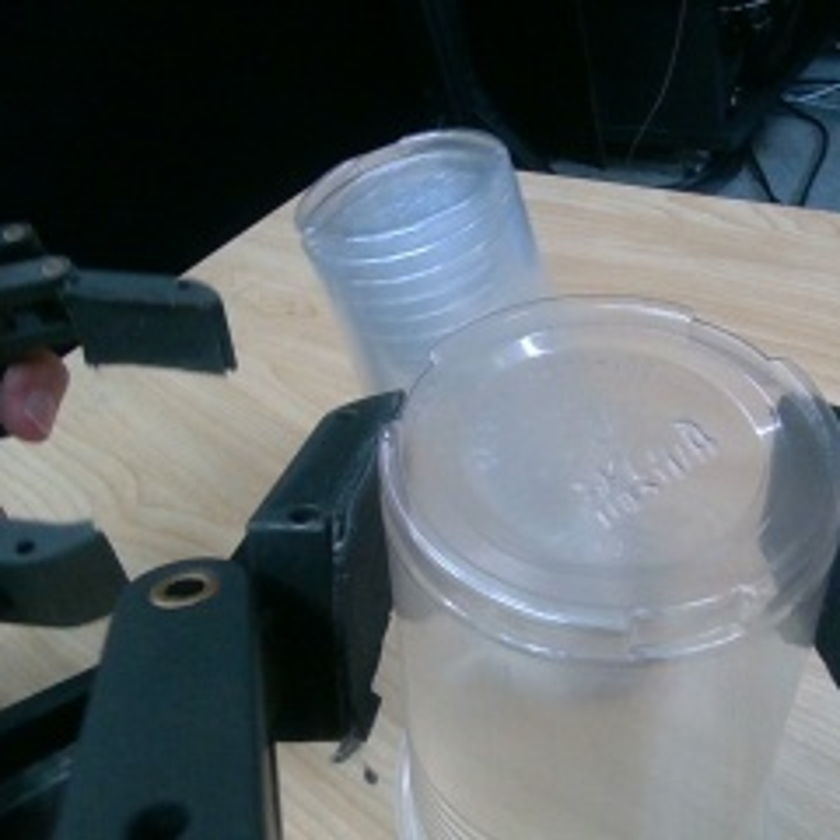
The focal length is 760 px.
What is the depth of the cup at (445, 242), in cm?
17.0
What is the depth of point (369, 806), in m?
0.26
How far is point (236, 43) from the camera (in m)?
1.25
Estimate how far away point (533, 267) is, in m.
0.18
